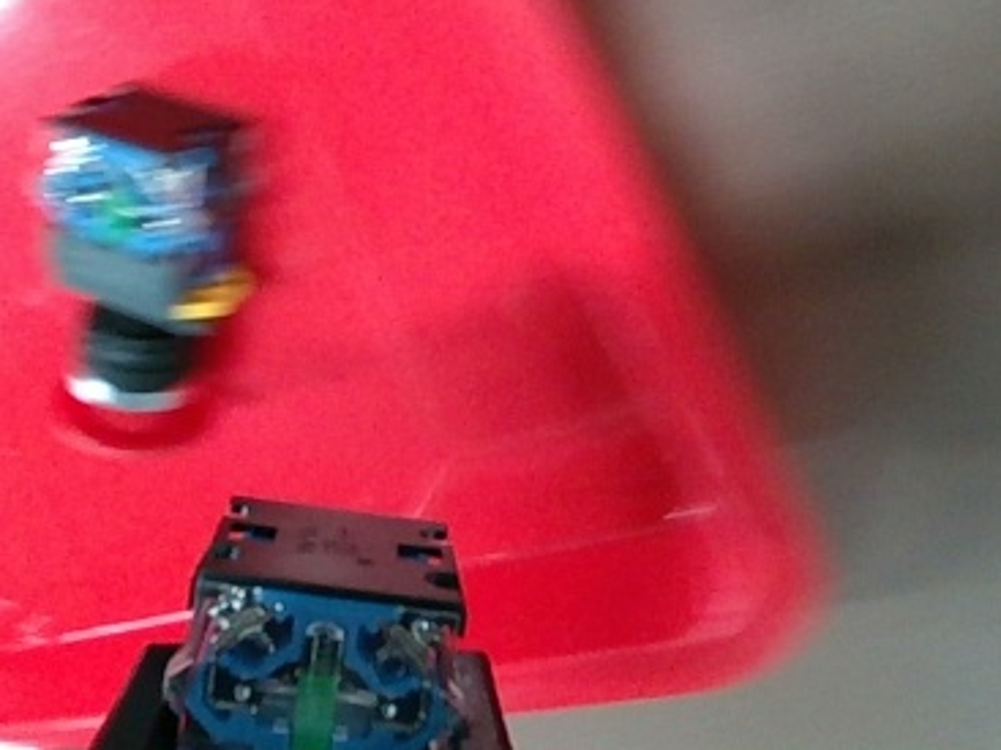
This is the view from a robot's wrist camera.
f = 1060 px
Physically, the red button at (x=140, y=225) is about 3 inches in length.
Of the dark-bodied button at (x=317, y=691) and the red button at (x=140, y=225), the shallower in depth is the dark-bodied button.
